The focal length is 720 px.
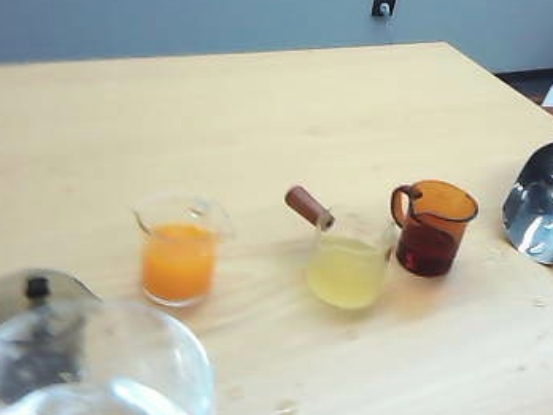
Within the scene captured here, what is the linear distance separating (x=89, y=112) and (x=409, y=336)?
39.1 cm

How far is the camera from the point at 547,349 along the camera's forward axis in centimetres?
53.6

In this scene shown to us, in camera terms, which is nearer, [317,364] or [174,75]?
[317,364]

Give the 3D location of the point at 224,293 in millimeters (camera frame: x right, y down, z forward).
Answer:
(-37, 63, 541)

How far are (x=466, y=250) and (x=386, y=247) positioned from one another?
4.32 inches

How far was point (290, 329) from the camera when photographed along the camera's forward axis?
518 millimetres

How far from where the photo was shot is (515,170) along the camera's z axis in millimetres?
761

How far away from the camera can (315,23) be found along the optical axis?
91.36 inches

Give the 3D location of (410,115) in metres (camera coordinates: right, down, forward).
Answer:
(0.157, -0.108, 0.833)

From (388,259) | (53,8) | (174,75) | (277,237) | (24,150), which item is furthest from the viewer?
(53,8)

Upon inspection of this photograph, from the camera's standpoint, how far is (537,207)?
656mm

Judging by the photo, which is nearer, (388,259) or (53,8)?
(388,259)

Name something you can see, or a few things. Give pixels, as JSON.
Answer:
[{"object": "measuring cup", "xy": [29, 309]}]

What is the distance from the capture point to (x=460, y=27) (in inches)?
106.43

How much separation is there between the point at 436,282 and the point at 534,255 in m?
0.114

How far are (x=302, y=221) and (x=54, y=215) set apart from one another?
19.7 cm

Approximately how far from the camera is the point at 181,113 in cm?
75.5

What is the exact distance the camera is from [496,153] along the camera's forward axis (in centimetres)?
78.9
